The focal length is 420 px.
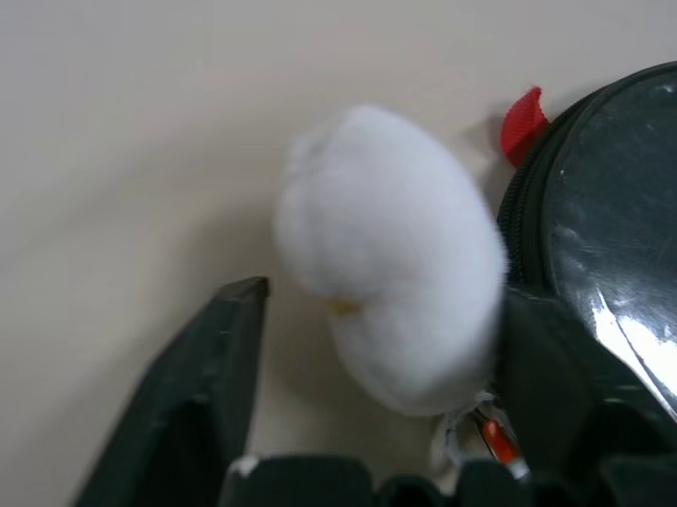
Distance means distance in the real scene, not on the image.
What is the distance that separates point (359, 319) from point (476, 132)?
10.3cm

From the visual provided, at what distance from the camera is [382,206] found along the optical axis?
0.08 meters

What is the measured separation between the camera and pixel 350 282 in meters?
0.08

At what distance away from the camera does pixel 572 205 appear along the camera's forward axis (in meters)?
0.12

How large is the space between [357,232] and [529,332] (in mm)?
36

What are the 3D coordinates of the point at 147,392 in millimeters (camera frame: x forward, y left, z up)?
(65, 30, -21)

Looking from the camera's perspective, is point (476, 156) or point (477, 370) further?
point (476, 156)

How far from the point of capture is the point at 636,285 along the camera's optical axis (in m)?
0.11

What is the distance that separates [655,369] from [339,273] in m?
0.08

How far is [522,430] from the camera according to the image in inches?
3.04

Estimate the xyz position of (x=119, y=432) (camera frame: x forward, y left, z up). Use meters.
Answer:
(0.061, 0.032, -0.026)

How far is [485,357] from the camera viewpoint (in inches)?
3.34

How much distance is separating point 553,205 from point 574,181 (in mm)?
14

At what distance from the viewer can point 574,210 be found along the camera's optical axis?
116 millimetres

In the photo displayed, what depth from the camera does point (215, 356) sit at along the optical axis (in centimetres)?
6.8

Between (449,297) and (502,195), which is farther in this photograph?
(502,195)

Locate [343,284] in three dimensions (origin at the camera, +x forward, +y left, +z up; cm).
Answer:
(8.1, -0.1, -0.6)

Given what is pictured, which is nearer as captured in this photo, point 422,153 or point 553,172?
point 422,153

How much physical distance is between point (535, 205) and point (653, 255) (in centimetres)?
3.6

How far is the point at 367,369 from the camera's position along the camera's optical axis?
0.272ft
